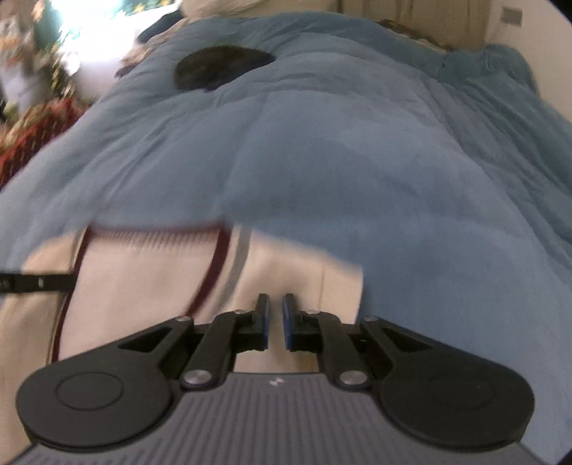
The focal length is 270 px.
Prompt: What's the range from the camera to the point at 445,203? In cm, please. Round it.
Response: 19 cm

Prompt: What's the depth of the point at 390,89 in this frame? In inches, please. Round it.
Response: 17 in

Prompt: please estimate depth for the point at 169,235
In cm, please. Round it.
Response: 21 cm

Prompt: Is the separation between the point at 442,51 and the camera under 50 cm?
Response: nope

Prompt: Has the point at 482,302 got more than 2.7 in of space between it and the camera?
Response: yep

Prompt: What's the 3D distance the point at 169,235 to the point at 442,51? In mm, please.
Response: 1339 mm

